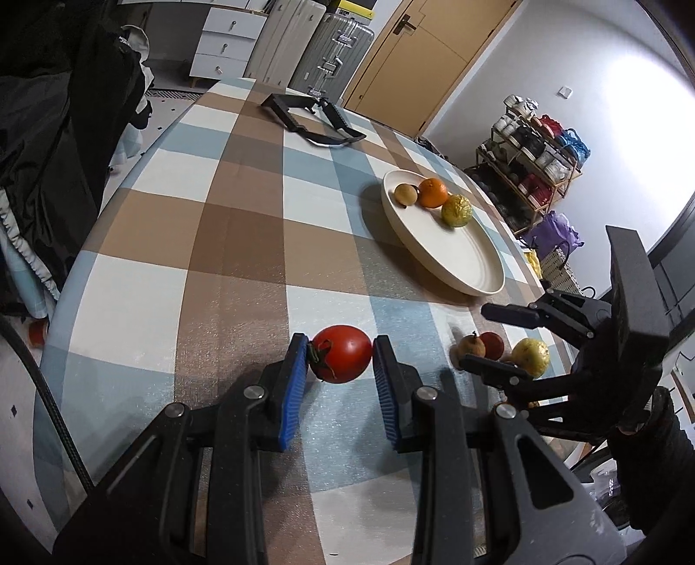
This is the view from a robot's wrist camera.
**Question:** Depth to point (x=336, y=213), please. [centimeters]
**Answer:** 25.1cm

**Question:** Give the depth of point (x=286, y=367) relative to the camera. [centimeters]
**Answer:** 9.5cm

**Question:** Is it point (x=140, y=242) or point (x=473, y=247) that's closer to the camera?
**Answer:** point (x=140, y=242)

